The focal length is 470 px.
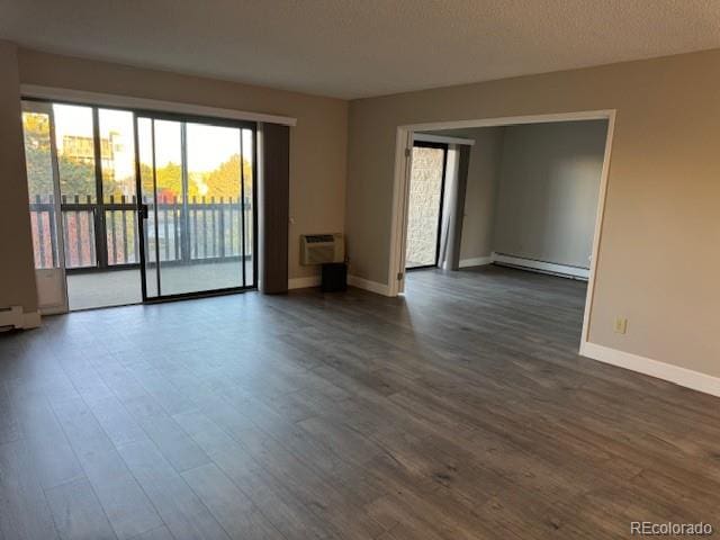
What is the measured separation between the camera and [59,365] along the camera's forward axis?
135 inches

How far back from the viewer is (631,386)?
3449mm

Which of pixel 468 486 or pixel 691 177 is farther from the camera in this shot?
pixel 691 177

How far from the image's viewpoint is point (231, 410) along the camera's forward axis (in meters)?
2.88

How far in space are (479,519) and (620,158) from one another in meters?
2.97

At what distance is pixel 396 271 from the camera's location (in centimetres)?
591

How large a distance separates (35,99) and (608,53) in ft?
15.5

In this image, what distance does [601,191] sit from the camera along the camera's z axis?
3824mm

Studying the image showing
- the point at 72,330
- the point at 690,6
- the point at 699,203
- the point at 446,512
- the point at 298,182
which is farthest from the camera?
the point at 298,182

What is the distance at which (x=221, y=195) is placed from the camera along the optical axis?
5391 mm

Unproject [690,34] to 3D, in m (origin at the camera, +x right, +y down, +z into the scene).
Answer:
(2.03, -1.45, 2.89)

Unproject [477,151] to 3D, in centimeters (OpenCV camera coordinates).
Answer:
(193, -194, 770)

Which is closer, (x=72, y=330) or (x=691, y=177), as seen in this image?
(x=691, y=177)

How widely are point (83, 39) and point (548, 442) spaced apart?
4.32 meters

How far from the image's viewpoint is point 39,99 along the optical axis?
4.20 metres

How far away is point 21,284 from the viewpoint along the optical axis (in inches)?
163

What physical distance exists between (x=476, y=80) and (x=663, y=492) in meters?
3.66

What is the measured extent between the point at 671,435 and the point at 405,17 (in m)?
2.96

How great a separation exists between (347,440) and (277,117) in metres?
4.00

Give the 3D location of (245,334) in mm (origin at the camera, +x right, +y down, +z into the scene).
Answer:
(-1033, 585, 4250)

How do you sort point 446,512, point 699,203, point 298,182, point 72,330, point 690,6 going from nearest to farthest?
point 446,512
point 690,6
point 699,203
point 72,330
point 298,182

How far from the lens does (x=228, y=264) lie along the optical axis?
222 inches

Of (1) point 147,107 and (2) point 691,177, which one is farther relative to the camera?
(1) point 147,107
